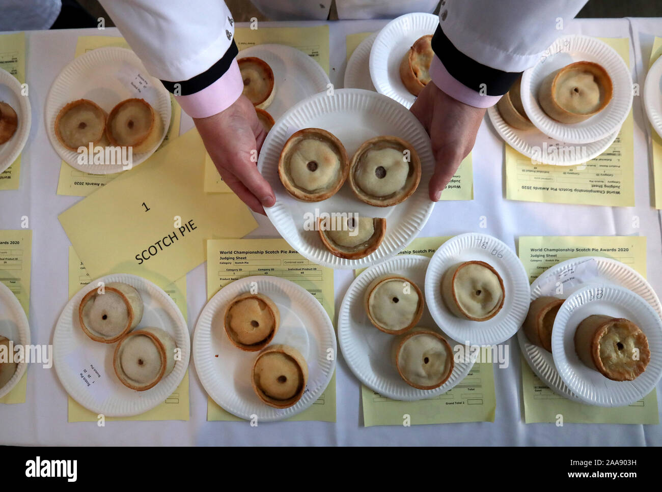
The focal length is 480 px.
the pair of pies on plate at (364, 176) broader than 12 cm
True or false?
true
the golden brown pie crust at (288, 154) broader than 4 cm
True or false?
true
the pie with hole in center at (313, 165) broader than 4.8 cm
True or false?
true
